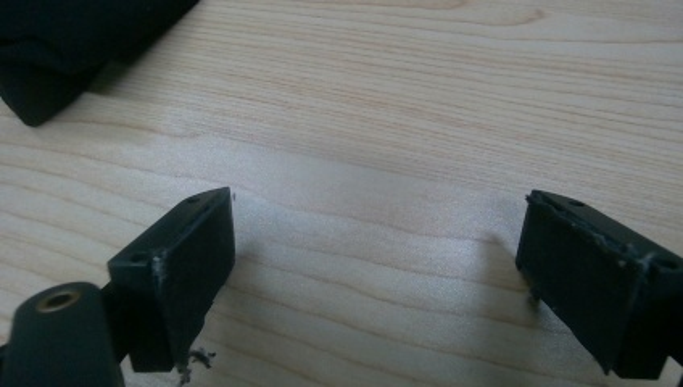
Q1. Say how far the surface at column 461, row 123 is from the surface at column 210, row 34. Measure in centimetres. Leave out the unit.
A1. 10.9

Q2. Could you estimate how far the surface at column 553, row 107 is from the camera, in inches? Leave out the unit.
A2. 5.0

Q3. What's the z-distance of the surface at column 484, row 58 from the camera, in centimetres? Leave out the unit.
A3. 13.9

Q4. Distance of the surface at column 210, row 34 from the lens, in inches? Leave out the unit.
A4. 5.8

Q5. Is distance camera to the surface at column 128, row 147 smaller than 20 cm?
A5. yep

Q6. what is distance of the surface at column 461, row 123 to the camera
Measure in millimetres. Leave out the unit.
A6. 124

